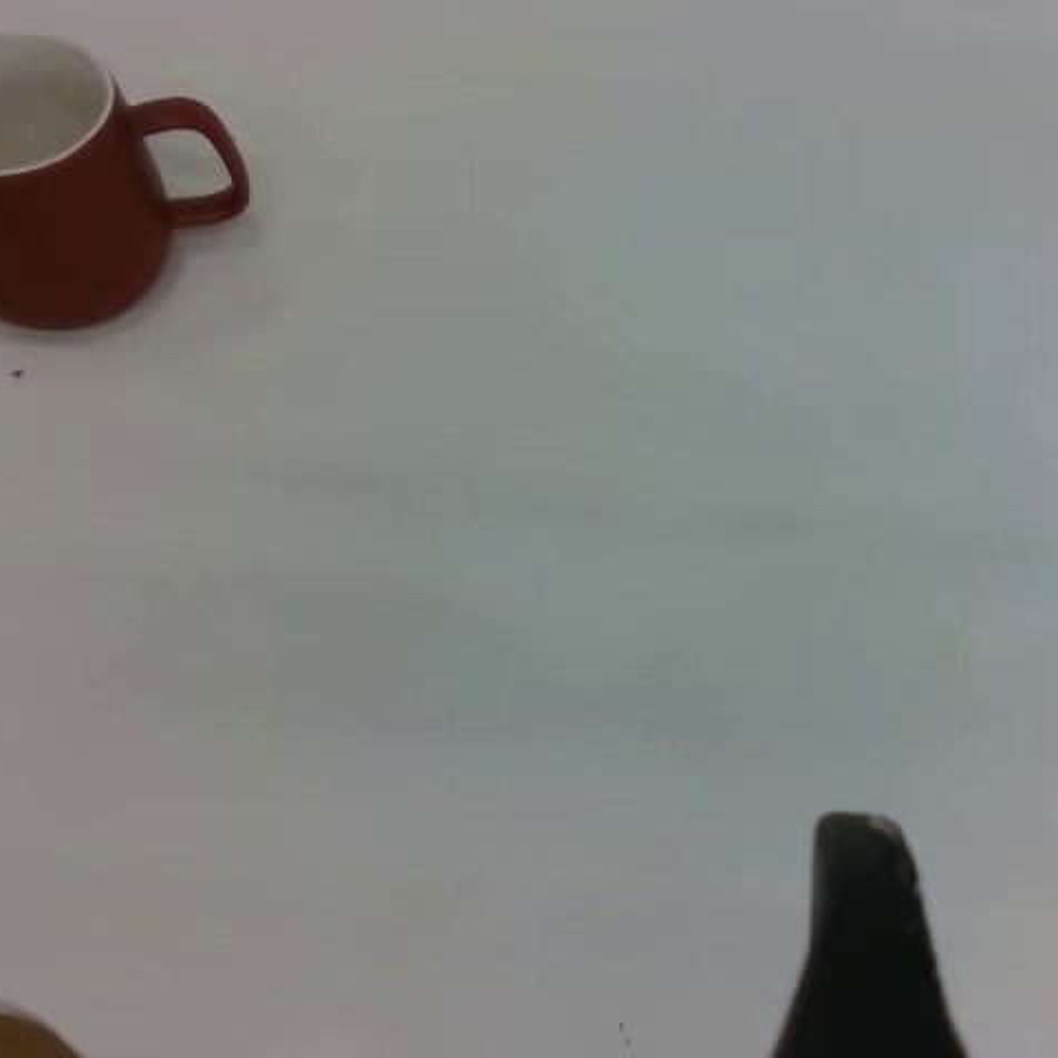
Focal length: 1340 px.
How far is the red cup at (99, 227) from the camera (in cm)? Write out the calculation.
True size ≈ 9.9 cm
Edges: (99, 65), (99, 320)
Size in pixels = 320 - 65 = 255 px
Depth = focal length · true size / size in pixels = 1340 · 9.9 / 255 = 52.0 cm
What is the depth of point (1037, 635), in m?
0.52
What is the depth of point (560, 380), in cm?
56.4
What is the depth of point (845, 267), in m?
0.60
